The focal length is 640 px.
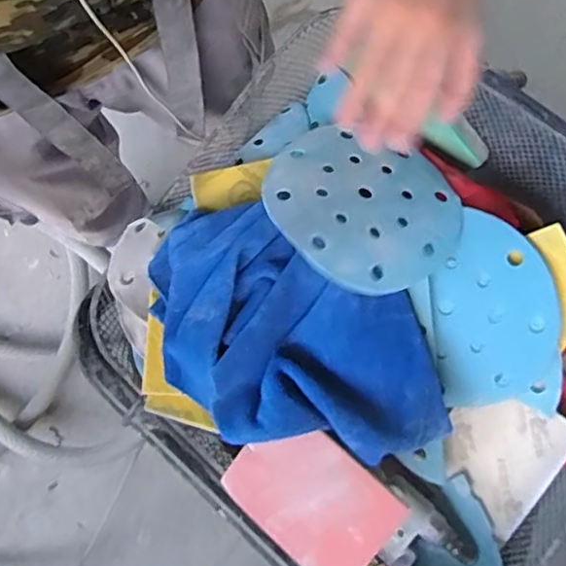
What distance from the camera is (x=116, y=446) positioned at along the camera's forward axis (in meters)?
1.231

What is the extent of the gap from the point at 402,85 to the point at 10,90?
0.969ft

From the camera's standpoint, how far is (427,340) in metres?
0.477

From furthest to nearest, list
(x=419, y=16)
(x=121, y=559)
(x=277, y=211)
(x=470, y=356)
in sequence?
(x=121, y=559)
(x=470, y=356)
(x=277, y=211)
(x=419, y=16)

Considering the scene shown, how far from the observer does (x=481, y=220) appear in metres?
0.473

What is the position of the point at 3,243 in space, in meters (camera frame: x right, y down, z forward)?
(-0.571, -0.087, 1.296)

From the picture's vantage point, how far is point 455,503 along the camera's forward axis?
1.641ft

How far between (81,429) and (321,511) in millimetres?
889

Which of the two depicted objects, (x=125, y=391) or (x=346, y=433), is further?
(x=125, y=391)

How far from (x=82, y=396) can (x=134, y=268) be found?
2.677ft

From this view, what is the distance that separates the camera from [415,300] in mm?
480

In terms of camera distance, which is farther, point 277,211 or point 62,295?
point 62,295

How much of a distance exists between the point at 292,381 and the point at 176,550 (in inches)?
33.17

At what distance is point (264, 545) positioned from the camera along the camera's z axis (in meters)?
0.483

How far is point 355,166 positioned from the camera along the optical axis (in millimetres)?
472

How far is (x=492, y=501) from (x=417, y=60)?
0.310 metres

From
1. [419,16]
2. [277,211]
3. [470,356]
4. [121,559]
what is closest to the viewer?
[419,16]

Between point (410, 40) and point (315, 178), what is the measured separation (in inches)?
4.61

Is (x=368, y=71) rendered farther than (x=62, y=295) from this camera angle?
No

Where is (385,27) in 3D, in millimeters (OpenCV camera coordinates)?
(68, -168, 398)

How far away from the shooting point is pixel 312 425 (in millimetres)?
442

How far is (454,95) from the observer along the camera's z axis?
430 millimetres

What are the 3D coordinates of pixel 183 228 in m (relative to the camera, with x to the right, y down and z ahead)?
(-0.073, -0.042, 0.464)
